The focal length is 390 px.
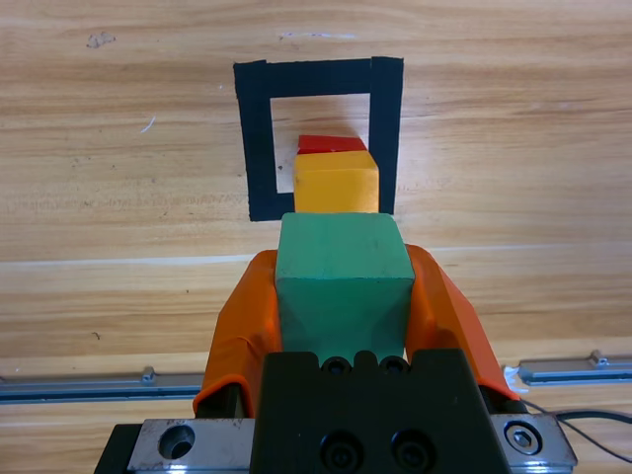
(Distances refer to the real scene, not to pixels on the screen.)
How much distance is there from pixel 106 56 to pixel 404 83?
18.0 centimetres

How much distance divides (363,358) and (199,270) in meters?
0.230

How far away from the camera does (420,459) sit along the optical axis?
0.064 m

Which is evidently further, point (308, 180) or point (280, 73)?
point (280, 73)

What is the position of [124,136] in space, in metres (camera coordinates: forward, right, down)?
(0.249, -0.123, -0.067)

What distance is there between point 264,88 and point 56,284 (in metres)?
0.219

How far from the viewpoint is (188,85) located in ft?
0.777

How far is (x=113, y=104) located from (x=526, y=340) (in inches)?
14.25

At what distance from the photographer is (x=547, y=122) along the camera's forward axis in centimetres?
25.0

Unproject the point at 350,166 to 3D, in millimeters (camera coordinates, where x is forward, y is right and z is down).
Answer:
(186, 17, -35)

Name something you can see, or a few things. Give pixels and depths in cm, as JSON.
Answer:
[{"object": "green cube", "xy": [343, 282], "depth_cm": 11.6}, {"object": "yellow cube", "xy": [337, 183], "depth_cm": 18.3}, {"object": "red cube", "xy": [326, 144], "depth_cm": 23.0}, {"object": "tape square", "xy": [255, 138], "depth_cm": 25.2}]

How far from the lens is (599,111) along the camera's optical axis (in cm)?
24.7

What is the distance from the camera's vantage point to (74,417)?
35.9cm

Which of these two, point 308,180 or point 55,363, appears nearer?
point 308,180

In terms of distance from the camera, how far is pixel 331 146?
225 mm

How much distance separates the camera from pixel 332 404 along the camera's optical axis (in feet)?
0.229

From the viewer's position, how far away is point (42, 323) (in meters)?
0.312

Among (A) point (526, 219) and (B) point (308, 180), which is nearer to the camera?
(B) point (308, 180)
